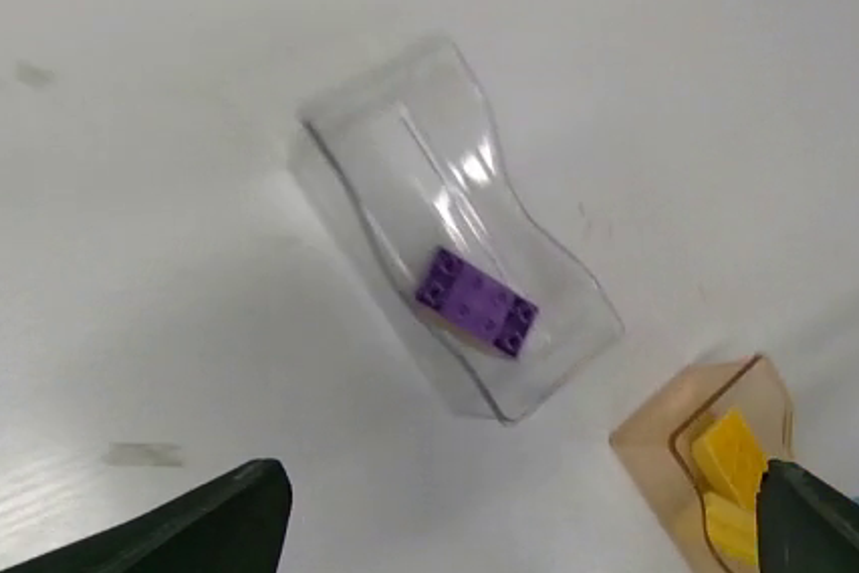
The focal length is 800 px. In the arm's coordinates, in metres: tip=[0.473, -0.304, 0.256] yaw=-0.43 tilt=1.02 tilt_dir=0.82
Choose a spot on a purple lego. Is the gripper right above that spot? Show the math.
Purple lego: pixel (458, 291)
Where the gripper would land: (281, 456)
Gap right in the image ≈ 0.076 m
Gap up in the image ≈ 0.078 m
Image right, in the arm's axes = (cos(yaw), sin(yaw)) = (cos(-0.43), sin(-0.43)) = (0.909, -0.417)
Image up, in the arm's axes = (-sin(yaw), cos(yaw)) = (0.417, 0.909)
Move = gap right × image right + gap up × image up = 0.076 × (0.909, -0.417) + 0.078 × (0.417, 0.909) = (0.102, 0.039) m
New position = tip + move = (0.473, -0.304) + (0.102, 0.039) = (0.575, -0.265) m
Length of the move = √(0.102² + 0.039²) = 0.109 m
Lined up (within 0.02 m)? 0.109 ≥ 0.02, so no
